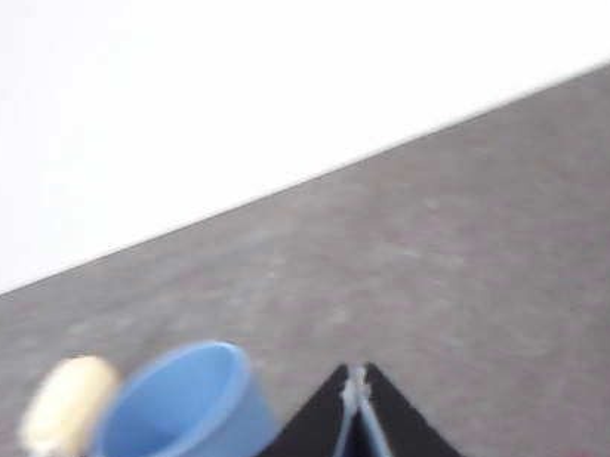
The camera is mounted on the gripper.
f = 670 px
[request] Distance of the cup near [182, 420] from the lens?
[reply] Estimated at 36.0 cm.
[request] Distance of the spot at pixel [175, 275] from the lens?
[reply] Estimated at 76.3 cm.
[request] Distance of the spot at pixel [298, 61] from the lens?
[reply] Estimated at 77.5 cm.
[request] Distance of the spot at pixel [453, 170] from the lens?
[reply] Estimated at 66.6 cm.
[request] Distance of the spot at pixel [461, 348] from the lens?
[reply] Estimated at 42.3 cm.
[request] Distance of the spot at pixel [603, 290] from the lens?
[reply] Estimated at 40.5 cm.
